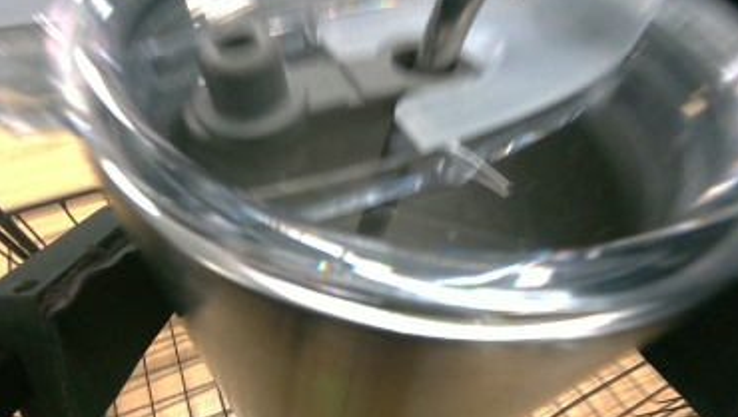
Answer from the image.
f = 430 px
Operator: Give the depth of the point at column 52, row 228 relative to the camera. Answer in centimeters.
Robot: 22.0 centimeters.
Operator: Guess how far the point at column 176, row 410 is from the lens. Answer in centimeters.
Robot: 17.1 centimeters.
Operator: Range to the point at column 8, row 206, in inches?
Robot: 8.9 inches.
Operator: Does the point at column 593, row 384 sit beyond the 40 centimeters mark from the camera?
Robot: No.
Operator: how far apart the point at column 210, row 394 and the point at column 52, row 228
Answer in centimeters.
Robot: 12.8 centimeters.
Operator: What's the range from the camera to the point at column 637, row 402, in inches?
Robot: 7.6 inches.
